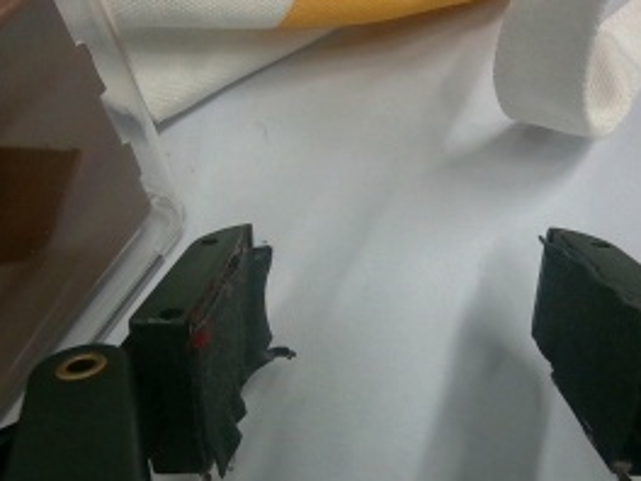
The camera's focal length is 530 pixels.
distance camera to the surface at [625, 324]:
6.9 cm
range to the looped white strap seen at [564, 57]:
11.4 cm
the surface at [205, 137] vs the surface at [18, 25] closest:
the surface at [18, 25]
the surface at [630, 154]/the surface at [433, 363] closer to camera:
the surface at [433, 363]
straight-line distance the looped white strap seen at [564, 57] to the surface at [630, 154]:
4.3 cm
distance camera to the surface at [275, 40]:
14.5 cm
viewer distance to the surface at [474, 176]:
13.5 cm
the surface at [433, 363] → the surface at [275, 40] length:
9.5 cm
